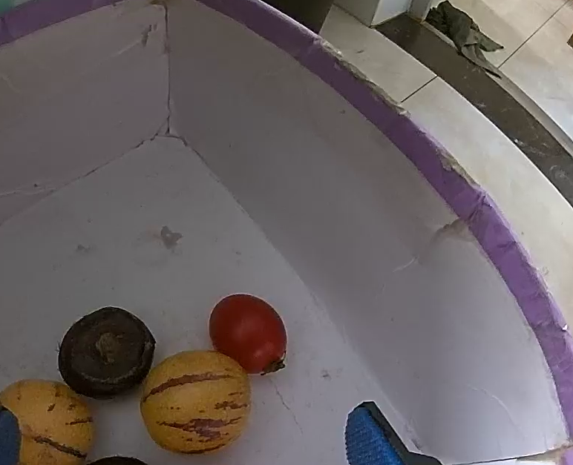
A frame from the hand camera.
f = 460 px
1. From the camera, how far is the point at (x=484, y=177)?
Approx. 36.0 inches
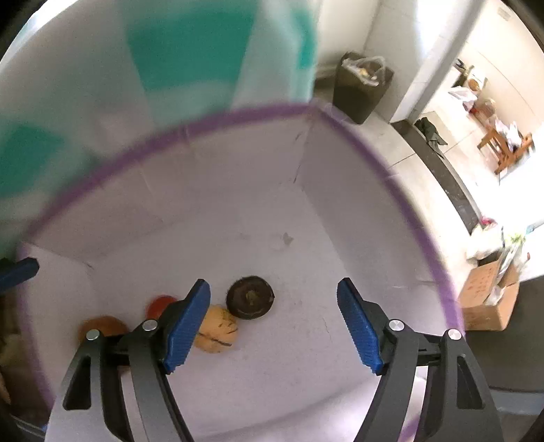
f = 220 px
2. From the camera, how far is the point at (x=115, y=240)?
Approx. 7.4 inches
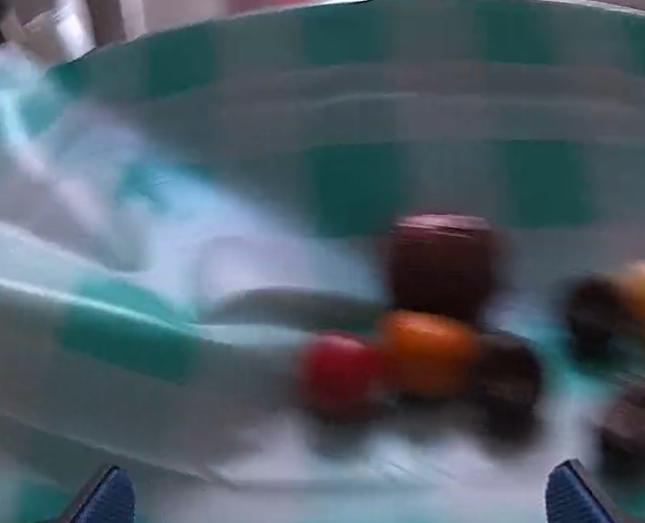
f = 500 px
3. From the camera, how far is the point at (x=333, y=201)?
Approx. 11.0 inches
